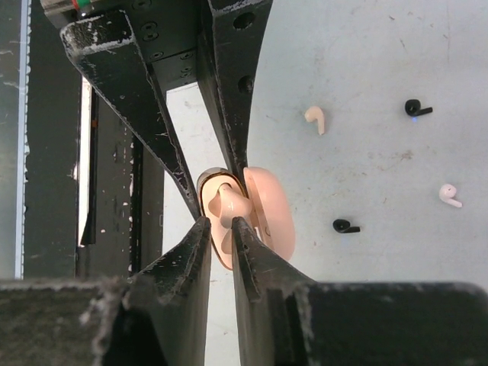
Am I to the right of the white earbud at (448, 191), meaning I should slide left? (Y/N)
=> N
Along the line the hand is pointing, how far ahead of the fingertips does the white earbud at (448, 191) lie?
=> Roughly 13.4 cm.
